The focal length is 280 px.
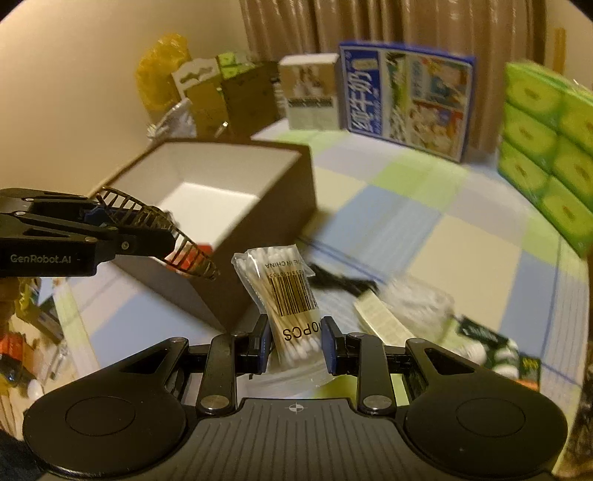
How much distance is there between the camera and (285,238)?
1.237 feet

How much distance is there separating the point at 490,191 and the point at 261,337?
524mm

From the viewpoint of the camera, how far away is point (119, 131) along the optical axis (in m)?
1.340

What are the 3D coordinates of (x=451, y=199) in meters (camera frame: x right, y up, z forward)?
(0.272, 0.099, 0.424)

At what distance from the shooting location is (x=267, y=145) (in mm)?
397

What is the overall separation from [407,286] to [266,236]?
17.8cm

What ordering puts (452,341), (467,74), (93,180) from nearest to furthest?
(452,341) → (467,74) → (93,180)

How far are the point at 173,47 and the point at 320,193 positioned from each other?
4.985 ft

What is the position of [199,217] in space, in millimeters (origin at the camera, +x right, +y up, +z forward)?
(-180, 72, 486)

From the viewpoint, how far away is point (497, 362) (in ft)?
0.730

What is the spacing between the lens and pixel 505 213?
1.254ft

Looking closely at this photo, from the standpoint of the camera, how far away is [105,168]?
4.543 ft

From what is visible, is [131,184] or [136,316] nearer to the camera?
[136,316]

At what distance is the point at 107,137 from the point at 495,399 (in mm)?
1904

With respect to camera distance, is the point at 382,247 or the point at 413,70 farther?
the point at 413,70

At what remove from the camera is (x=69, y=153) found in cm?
113.4

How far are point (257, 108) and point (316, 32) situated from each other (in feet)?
2.121

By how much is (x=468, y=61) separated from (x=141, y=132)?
1.799m

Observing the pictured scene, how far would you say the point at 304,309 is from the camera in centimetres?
14.2

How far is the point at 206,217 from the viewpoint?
480 mm

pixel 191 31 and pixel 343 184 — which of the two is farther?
pixel 191 31

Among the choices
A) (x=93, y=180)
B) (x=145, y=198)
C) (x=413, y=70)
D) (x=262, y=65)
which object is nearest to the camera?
(x=413, y=70)

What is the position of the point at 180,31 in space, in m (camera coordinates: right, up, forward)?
(-0.757, 1.463, 1.229)
